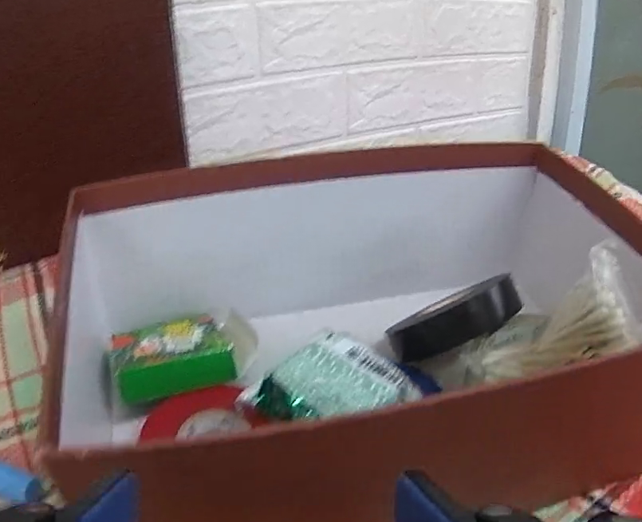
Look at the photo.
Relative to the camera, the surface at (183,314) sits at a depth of 333 millimetres.
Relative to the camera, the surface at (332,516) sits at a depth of 189 millimetres.
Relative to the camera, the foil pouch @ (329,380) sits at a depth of 250 millimetres.
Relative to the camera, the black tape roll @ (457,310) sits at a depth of 283 millimetres.
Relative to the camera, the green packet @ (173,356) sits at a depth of 278 millimetres.
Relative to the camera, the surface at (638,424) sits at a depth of 216 millimetres.
